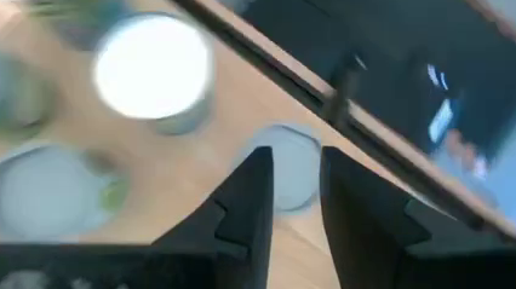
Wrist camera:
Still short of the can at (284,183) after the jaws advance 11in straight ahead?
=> No
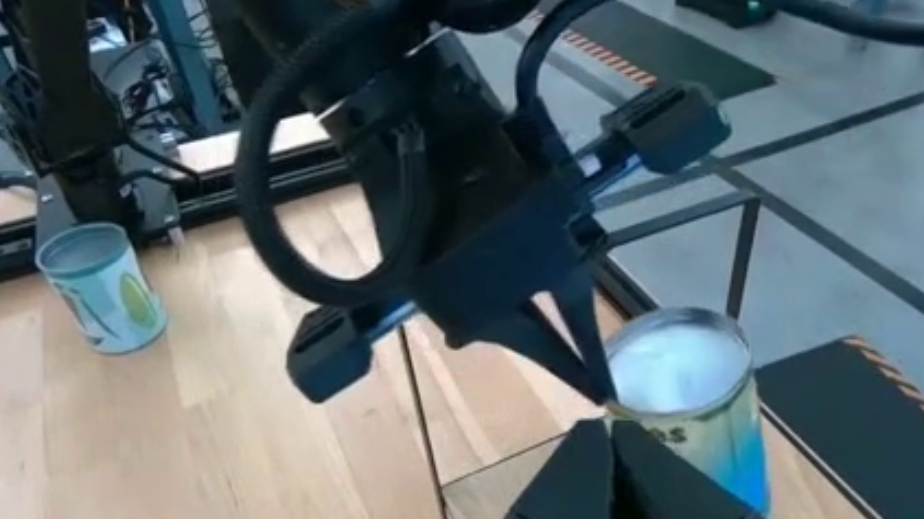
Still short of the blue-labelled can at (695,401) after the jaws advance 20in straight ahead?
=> No
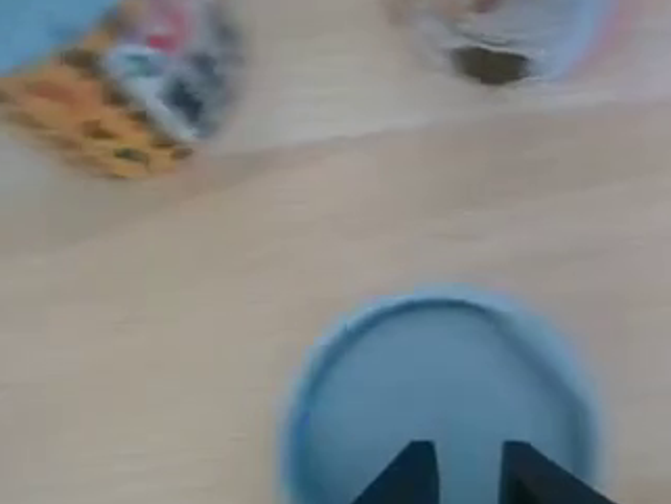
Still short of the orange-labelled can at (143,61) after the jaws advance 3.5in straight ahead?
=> No
